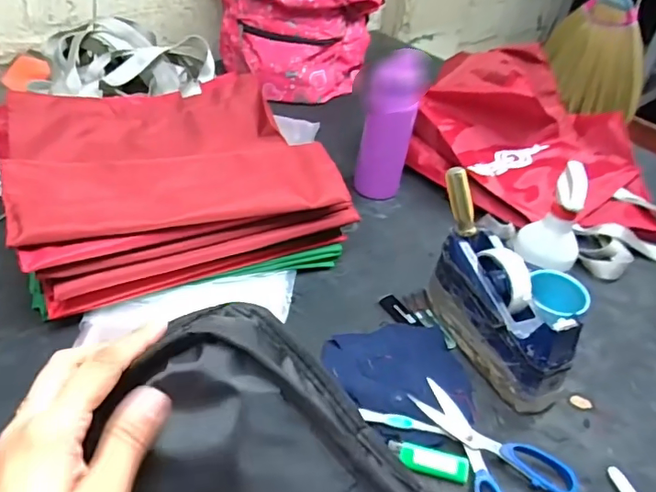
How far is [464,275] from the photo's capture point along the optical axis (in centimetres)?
62.5

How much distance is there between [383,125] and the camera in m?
0.827

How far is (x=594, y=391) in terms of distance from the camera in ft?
2.049

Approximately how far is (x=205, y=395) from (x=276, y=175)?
42.7cm

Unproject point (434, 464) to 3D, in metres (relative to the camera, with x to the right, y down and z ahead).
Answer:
(0.106, 0.217, 0.520)

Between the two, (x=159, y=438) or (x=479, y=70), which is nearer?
(x=159, y=438)

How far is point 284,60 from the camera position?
106.4cm

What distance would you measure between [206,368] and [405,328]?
1.390ft

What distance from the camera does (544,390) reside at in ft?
1.889

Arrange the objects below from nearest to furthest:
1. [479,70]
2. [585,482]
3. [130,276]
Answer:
[585,482] < [130,276] < [479,70]

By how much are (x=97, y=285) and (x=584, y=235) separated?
0.749 m

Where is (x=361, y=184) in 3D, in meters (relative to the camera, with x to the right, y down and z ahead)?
(0.056, -0.106, 0.885)

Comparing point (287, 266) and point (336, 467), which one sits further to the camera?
point (287, 266)

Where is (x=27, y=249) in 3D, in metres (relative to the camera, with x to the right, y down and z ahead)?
(-0.305, 0.003, 0.514)

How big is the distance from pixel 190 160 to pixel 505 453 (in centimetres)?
48.3

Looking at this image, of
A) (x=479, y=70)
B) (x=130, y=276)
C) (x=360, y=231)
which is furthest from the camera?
(x=479, y=70)

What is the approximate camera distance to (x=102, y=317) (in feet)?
1.959

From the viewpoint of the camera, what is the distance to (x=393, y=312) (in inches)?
26.80

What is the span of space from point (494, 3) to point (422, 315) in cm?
159.6

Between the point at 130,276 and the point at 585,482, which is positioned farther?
the point at 130,276

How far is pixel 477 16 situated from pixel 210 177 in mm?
1530

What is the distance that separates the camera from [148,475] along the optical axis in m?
0.254

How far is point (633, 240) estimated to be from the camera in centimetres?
84.0
